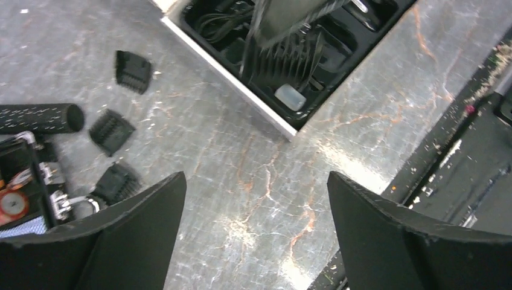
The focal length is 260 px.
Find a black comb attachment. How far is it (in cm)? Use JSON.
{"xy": [111, 131], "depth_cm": 34.0}
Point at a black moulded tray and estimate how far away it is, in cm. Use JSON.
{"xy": [351, 38], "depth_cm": 29.8}
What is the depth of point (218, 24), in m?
0.334
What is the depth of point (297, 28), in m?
0.149
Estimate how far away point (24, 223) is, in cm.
31.8
